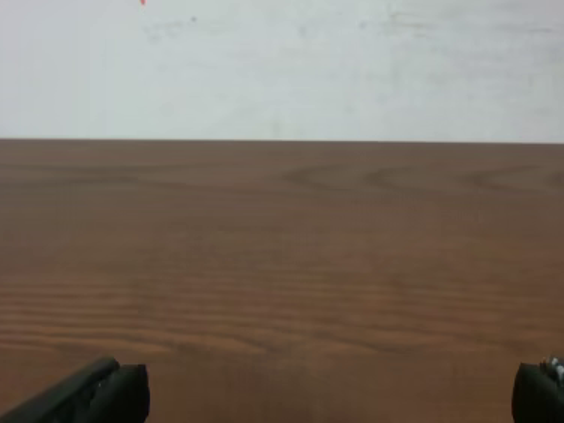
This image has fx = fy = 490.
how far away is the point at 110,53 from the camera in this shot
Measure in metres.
~0.586 m
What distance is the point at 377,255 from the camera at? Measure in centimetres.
~40.8 cm
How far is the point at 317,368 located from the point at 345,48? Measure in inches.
~15.1 in
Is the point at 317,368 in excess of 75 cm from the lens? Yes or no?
No
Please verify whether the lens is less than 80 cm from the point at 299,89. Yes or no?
Yes
